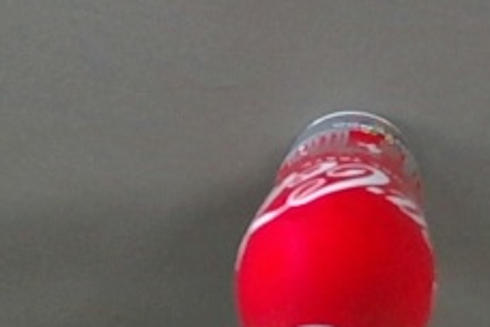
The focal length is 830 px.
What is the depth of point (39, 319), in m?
0.323
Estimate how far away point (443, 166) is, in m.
0.315
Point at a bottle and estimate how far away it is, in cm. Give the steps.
Location: (334, 261)
Edge pixels: (241, 317), (428, 317)
Apparent size = 428 - 241 = 187 px
True size ≈ 4.0 cm
Distance from the camera = focal length * true size / apparent size = 830 * 4.0 / 187 = 17.8 cm
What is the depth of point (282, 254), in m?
0.179
